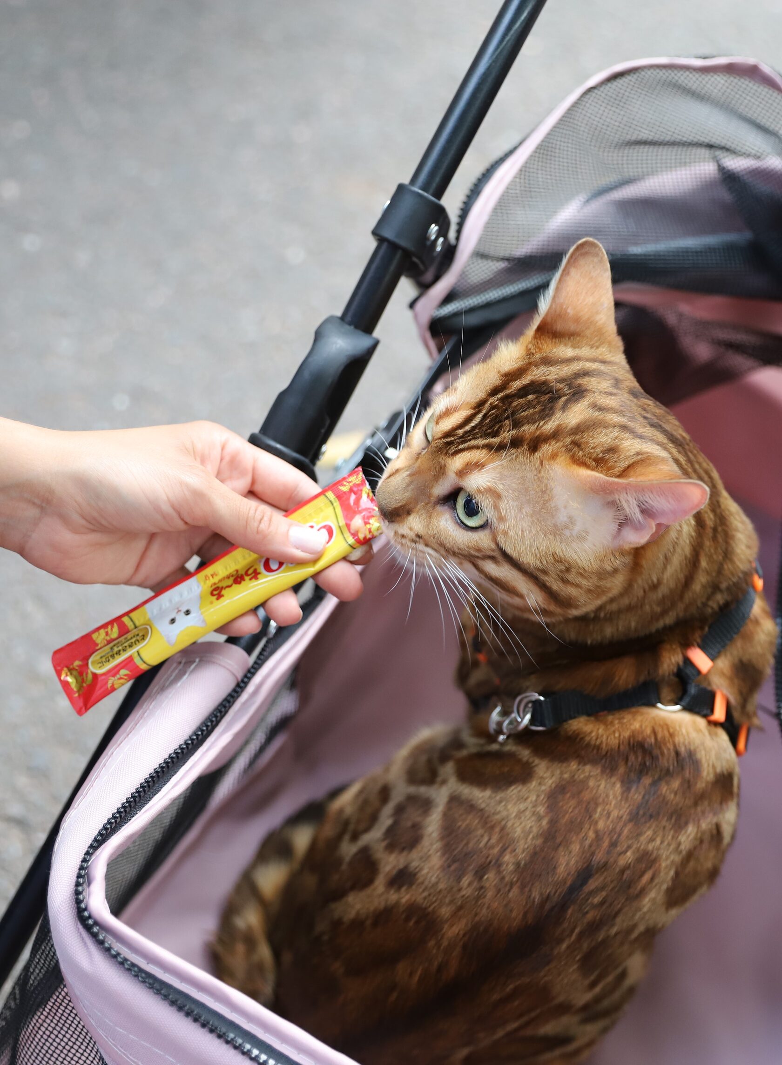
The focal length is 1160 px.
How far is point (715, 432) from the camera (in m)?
0.585
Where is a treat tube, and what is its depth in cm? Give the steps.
Location: (212, 598)
Edges: (62, 685), (372, 500)
Apparent span = sqrt((372 - 62)^2 + (685 - 500)^2) = 361 px
Physical span: about 13.9 cm
Distance = focal length * physical span / apparent span = 1160 * 13.9 / 361 = 44.7 cm
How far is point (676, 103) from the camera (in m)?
0.475
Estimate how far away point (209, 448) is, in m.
0.476
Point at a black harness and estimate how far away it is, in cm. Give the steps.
Location: (642, 692)
Edges: (490, 731), (746, 622)
Apparent span = sqrt((746 - 490)^2 + (731 - 622)^2) = 278 px
Physical span: about 10.8 cm
Distance = focal length * physical span / apparent span = 1160 * 10.8 / 278 = 45.1 cm
